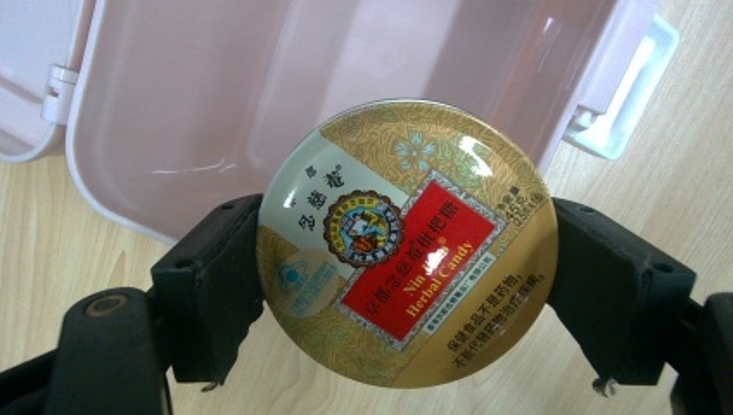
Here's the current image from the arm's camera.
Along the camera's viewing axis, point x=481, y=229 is 3.2 inches out.
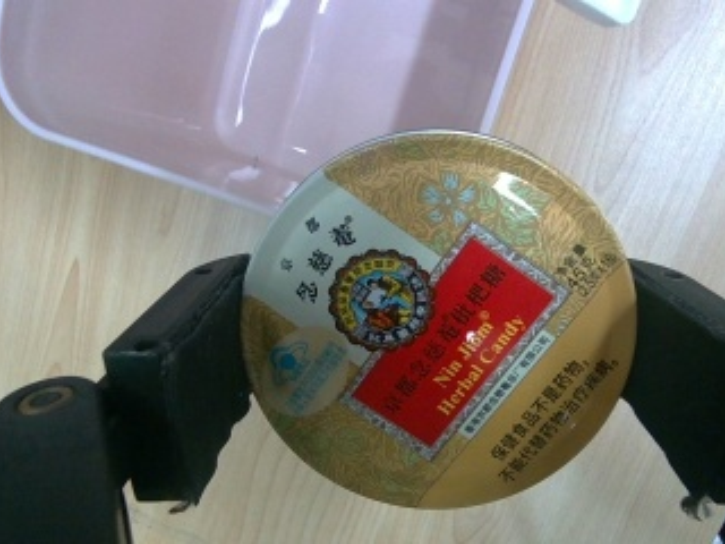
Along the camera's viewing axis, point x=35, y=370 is 13.2 inches out.
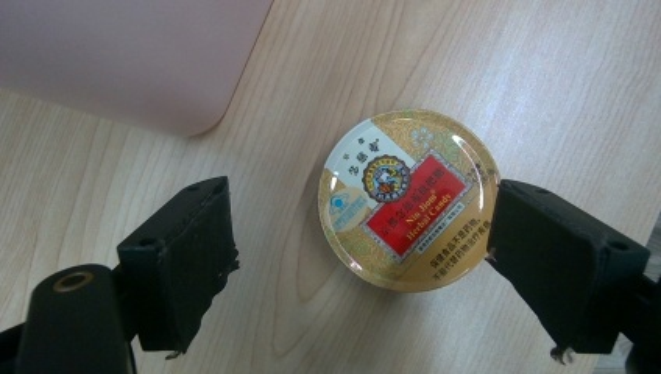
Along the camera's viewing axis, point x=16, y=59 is 2.8 inches out.
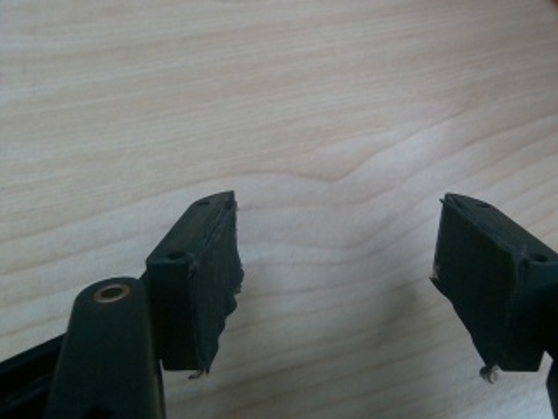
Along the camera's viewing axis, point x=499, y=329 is 2.8 inches out.
